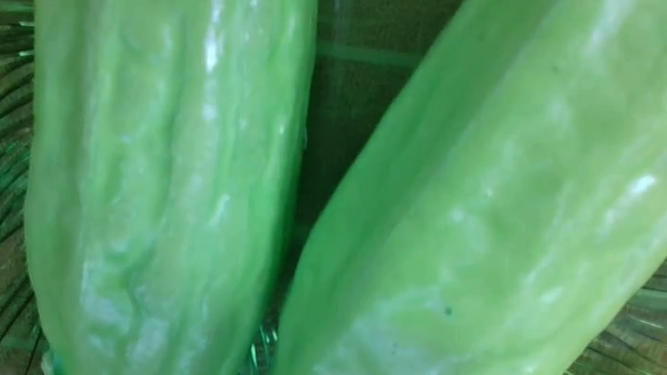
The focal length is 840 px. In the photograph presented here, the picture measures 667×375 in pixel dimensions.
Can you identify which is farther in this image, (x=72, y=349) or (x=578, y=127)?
(x=72, y=349)

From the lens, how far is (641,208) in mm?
129

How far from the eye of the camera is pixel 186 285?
14.3 cm

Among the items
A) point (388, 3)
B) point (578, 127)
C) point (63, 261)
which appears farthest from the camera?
point (388, 3)

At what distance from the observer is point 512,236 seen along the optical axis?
5.11 inches

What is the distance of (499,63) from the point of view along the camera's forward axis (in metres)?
0.129

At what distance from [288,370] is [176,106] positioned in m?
0.051

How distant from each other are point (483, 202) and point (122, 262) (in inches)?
2.38

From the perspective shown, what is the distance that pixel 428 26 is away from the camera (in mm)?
175

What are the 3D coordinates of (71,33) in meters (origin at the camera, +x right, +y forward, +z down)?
(-0.043, 0.139, -0.025)

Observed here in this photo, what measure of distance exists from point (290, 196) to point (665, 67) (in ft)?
0.219

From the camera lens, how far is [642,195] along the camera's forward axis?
128 millimetres

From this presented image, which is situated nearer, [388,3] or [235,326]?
[235,326]

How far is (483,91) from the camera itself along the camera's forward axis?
0.425 ft

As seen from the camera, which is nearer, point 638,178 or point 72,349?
point 638,178

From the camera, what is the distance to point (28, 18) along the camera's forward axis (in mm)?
186

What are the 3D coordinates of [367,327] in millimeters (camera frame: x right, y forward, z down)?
(6, 136, 23)

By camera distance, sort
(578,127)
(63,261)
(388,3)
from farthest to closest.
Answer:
(388,3) → (63,261) → (578,127)

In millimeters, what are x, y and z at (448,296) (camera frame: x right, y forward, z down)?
(18, 133, 17)

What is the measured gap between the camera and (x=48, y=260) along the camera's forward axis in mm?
149

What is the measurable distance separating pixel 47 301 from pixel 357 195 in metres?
0.060
